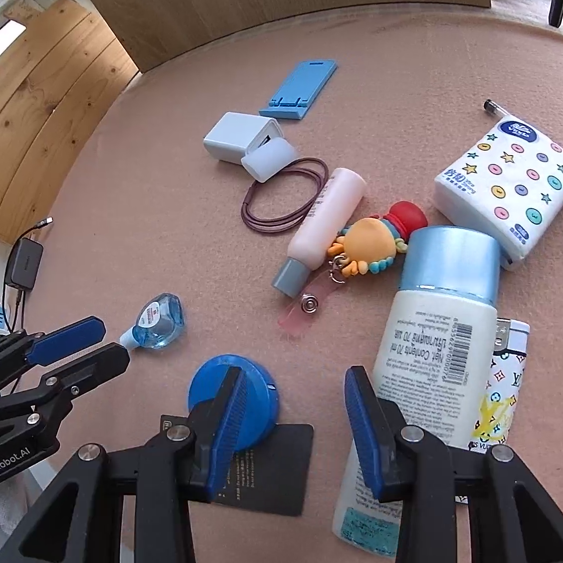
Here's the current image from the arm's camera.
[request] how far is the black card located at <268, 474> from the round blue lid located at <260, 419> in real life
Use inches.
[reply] 1.3
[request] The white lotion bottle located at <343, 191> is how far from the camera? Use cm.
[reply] 14.6
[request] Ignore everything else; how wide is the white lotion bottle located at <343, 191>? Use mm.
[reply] 17
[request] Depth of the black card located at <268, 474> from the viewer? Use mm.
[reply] 136
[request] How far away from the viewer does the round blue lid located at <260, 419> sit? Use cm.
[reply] 13.4
